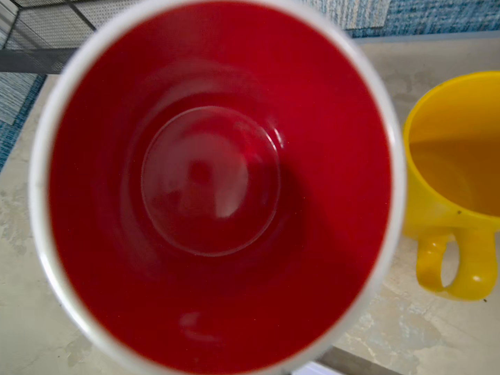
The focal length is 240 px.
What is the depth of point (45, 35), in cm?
41.8
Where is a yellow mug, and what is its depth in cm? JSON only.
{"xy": [486, 128], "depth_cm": 15.6}
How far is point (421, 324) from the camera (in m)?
0.185
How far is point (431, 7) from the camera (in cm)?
25.0
